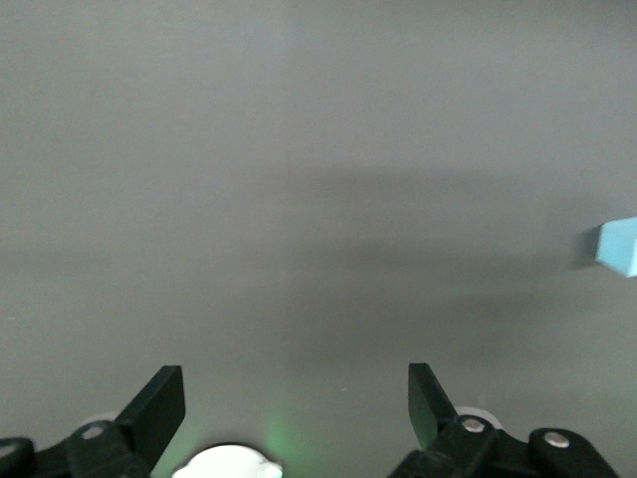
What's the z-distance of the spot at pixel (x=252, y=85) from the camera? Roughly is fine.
46 centimeters or so.

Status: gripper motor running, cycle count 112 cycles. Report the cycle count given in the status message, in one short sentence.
The cycle count is 112 cycles.

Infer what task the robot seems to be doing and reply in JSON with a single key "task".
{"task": "unclear, possibly approaching an object to pick it up"}

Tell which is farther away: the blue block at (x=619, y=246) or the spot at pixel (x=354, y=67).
The blue block at (x=619, y=246) is further.

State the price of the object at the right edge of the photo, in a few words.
Can't tell from the photo.

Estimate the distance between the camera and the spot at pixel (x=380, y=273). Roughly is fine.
About 57 centimeters.

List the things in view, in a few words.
Light blue block, black gripper fingers, bright white rounded object, grey surface

